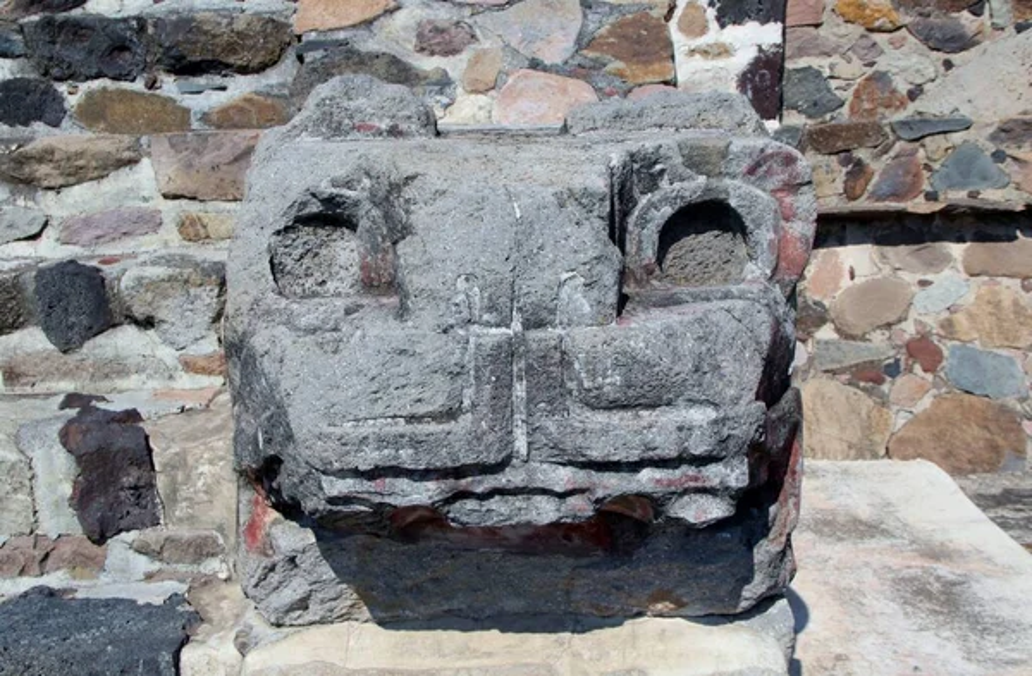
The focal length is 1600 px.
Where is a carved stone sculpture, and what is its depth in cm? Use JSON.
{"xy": [516, 362], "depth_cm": 156.6}
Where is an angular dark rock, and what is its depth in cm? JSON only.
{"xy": [219, 42], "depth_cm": 247.1}
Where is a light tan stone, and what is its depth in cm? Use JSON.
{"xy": [196, 468], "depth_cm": 211.3}
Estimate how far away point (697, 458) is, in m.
1.566
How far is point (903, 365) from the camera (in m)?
3.645
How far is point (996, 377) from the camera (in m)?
3.539
